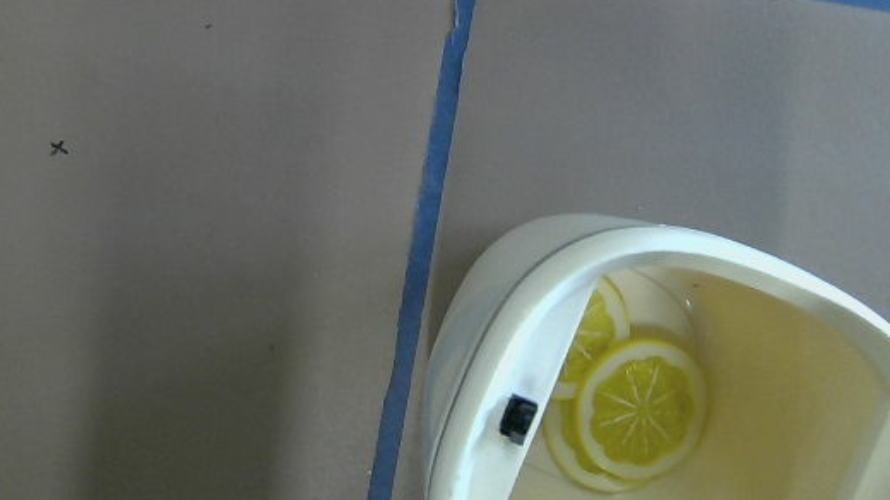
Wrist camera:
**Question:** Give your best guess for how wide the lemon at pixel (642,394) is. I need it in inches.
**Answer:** 2.2

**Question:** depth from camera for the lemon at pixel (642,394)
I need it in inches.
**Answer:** 13.5

